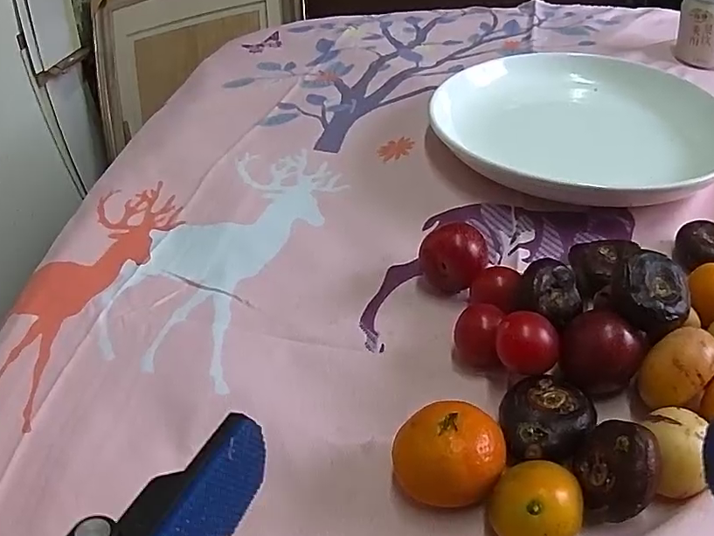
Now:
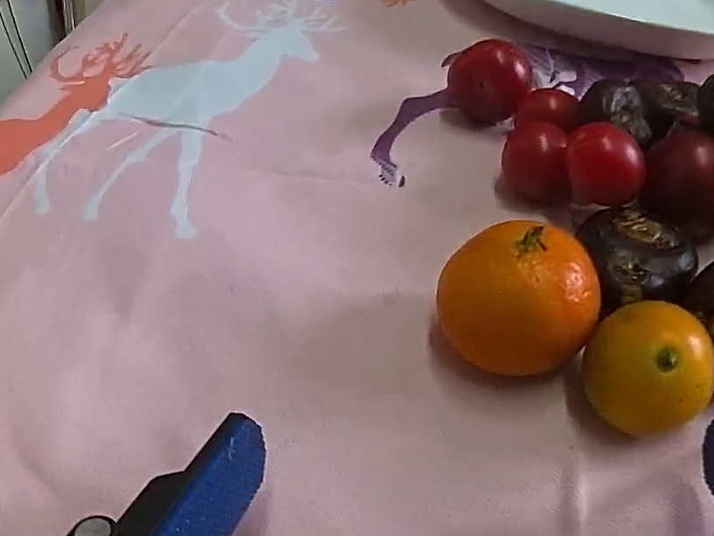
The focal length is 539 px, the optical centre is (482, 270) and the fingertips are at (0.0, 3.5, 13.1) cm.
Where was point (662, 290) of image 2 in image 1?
[556, 448]
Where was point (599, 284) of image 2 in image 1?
[505, 447]
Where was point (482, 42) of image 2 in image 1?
[452, 214]
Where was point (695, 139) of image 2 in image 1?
[605, 317]
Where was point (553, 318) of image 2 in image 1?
[462, 477]
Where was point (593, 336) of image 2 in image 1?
[496, 484]
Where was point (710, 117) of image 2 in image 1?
[617, 297]
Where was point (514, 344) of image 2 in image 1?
[439, 492]
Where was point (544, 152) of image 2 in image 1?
[485, 331]
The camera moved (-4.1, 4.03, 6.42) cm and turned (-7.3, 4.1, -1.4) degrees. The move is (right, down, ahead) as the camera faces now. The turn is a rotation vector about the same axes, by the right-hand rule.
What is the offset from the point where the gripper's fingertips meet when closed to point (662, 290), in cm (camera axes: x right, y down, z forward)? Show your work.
Same point in image 1: (556, 448)
Lens distortion: small
Without the rotation = (556, 448) rotated by (7.3, -4.1, 1.4) degrees = (512, 375)
Disparity in x = 512 - 662 = -150 px
Pixels from centre = 512 - 482 = 30 px
Depth = (focal length × move right - pixels from centre × move ahead) / disparity = (539 × (-4.1) - 30 × 6.42) / (-150) = (-2209.9 - 192.6) / (-150) = -2402.5 / (-150) = 16.0 cm
Right of the camera ≈ 5.6 cm
Down from the camera ≈ 0.6 cm
Offset = (right, down, depth) - fingertips = (5.6, 0.6, 16.0) - (0.0, 3.5, 13.1) = (5.6, -2.9, 2.9) cm
If I closed now, would that point be between the fingertips? no
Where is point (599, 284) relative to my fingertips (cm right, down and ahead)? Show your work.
Same point in image 1: (505, 447)
Lens distortion: small
Without the rotation = (505, 447) rotated by (7.3, -4.1, 1.4) degrees = (463, 374)
Disparity in x = 463 - 599 = -136 px
Pixels from centre = 463 - 482 = -19 px
Depth = (focal length × move right - pixels from centre × move ahead) / disparity = (539 × (-4.1) - (-19) × 6.42) / (-136) = (-2209.9 - (-121.98)) / (-136) = -2087.92 / (-136) = 15.4 cm
Right of the camera = (x - centre x) × depth / focal length = (599 - 482) × 15.4 / 539 = 3.3 cm
Down from the camera = (y - centre y) × depth / focal length = (284 - 270) × 15.4 / 539 = 0.4 cm
Offset = (right, down, depth) - fingertips = (3.3, 0.4, 15.4) - (0.0, 3.5, 13.1) = (3.3, -3.1, 2.3) cm
If I closed now, would that point be between the fingertips? no
